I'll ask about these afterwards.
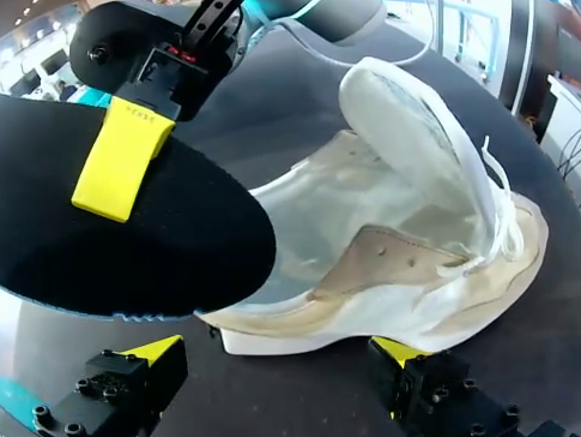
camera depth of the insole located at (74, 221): 5.8 centimetres.
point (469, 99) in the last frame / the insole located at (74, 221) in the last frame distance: 50.2 centimetres.
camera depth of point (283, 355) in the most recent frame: 17.1 centimetres.
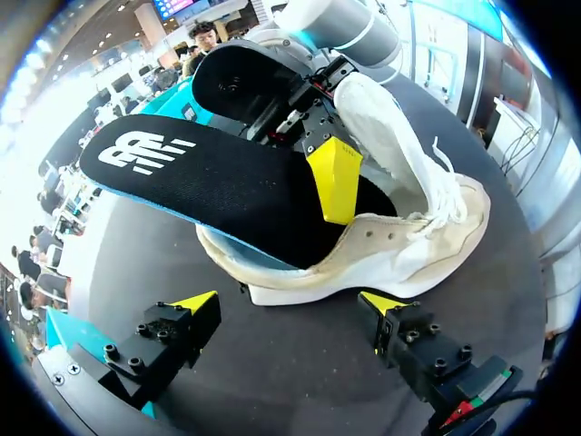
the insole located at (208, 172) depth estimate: 7.4 centimetres.
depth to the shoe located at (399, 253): 12.0 centimetres.
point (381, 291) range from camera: 15.5 centimetres.
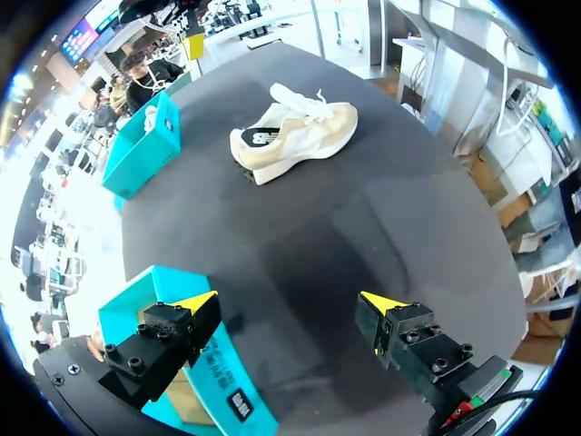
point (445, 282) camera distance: 25.5 centimetres.
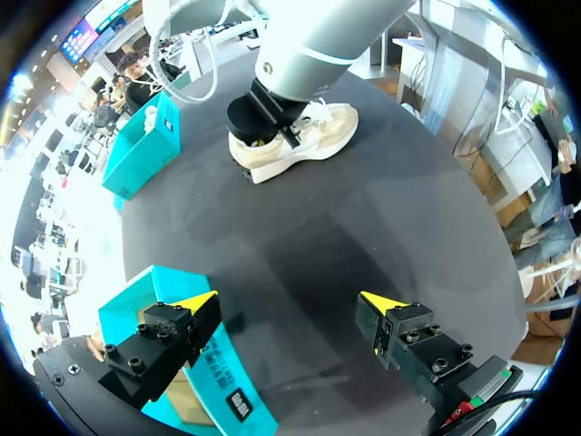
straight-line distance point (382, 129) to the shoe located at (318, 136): 18.3 centimetres.
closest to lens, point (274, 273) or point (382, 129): Point (274, 273).
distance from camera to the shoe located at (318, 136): 34.8 centimetres.
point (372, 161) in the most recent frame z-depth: 36.5 centimetres.
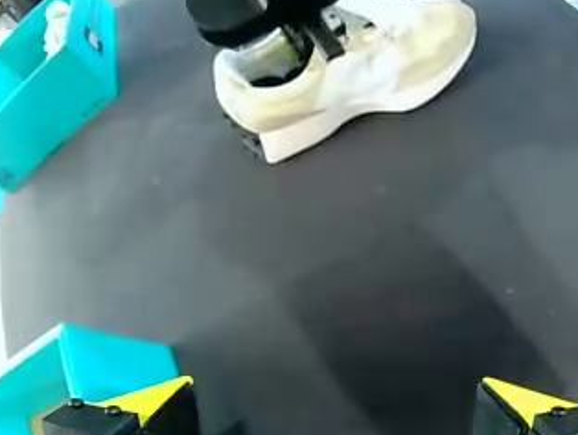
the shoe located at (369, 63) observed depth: 34.1 centimetres.
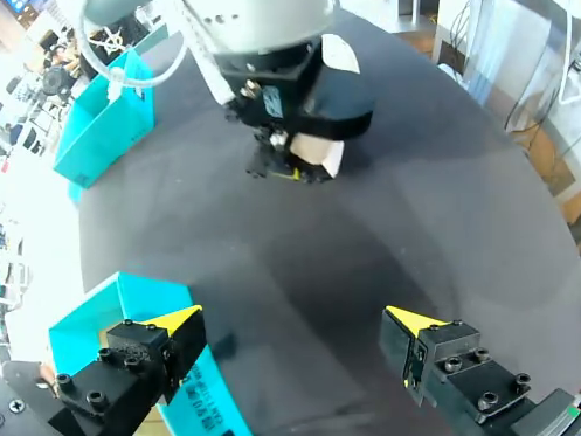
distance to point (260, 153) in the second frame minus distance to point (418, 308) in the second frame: 2.6 centimetres.
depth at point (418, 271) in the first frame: 9.9 centimetres.
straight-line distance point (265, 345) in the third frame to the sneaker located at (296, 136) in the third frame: 38.5 centimetres.
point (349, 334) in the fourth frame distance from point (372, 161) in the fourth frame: 33.7 centimetres.
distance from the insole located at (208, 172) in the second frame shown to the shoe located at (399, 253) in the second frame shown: 12.9 centimetres.
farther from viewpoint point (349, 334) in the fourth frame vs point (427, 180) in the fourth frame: Point (427, 180) in the fourth frame.
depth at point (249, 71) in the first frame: 50.0 centimetres.
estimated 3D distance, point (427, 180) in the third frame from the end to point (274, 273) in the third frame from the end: 36.6 centimetres.
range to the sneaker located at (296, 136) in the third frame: 32.9 centimetres.
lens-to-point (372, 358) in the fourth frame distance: 24.5 centimetres.
